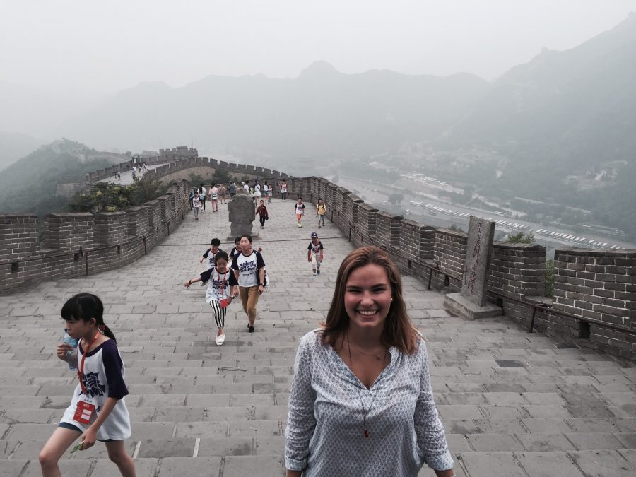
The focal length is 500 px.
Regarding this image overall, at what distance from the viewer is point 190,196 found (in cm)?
2280

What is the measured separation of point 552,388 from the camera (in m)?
4.08

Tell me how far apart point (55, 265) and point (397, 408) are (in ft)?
29.2

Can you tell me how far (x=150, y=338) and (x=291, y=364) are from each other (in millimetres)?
1904

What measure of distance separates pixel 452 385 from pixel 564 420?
2.90ft

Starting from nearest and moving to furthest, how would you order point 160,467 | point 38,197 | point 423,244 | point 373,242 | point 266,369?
point 160,467 → point 266,369 → point 423,244 → point 373,242 → point 38,197

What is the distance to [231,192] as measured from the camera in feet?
79.0

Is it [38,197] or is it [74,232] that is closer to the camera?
[74,232]

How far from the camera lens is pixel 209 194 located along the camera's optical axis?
28.1 meters

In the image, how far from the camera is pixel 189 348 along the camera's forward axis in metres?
5.40

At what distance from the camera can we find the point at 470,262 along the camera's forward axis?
6566 millimetres

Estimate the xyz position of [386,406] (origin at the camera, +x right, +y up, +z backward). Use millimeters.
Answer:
(232, -566, -1698)

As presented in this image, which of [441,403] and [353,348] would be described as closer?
[353,348]

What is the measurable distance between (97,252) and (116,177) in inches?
1544

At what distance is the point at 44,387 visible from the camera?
4.13 meters

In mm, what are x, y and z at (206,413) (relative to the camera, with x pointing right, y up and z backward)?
(-790, -1244, -3578)

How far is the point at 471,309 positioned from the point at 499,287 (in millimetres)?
489

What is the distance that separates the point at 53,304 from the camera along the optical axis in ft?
24.3

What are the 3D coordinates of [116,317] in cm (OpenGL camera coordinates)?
(-268, -105, -671)

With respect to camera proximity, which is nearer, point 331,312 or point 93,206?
point 331,312

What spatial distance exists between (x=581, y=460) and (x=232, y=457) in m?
2.03

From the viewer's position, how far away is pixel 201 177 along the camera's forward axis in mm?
43938

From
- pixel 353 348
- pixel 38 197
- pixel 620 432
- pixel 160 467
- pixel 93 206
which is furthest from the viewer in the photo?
pixel 38 197
